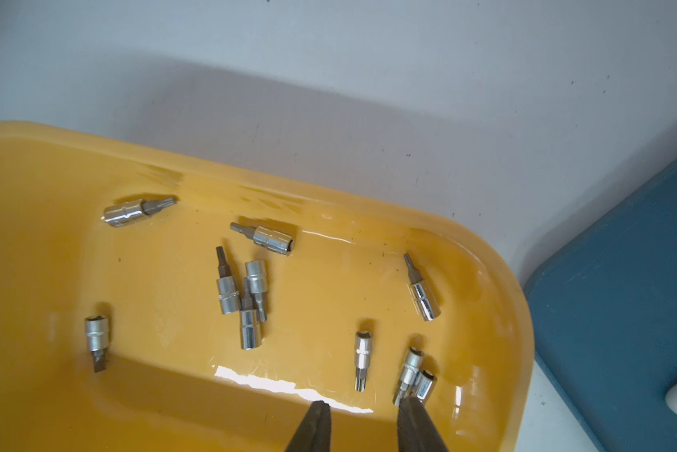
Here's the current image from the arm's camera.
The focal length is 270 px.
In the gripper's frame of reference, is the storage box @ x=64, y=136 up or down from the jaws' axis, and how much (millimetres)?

78 millimetres up

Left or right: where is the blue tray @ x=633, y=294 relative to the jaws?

right

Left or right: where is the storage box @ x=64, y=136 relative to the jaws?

left

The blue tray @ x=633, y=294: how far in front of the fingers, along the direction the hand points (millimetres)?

73 millimetres

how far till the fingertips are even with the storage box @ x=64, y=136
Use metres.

0.046 metres

